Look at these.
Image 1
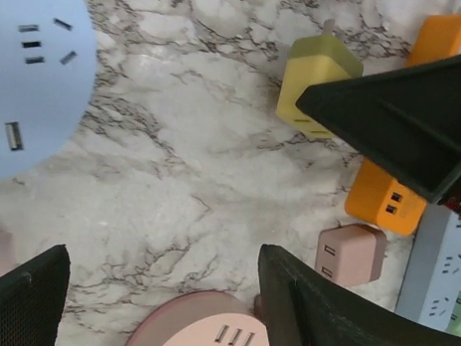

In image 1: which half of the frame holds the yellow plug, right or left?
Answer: Right
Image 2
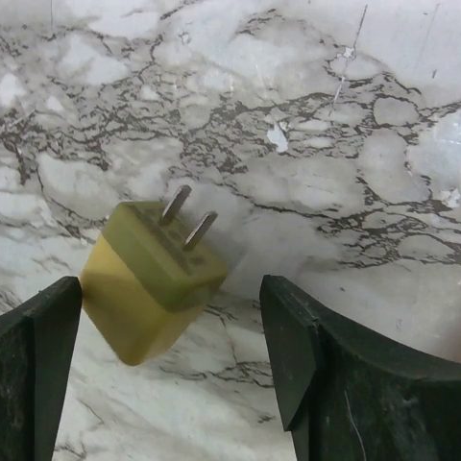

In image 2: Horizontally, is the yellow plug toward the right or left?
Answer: Left
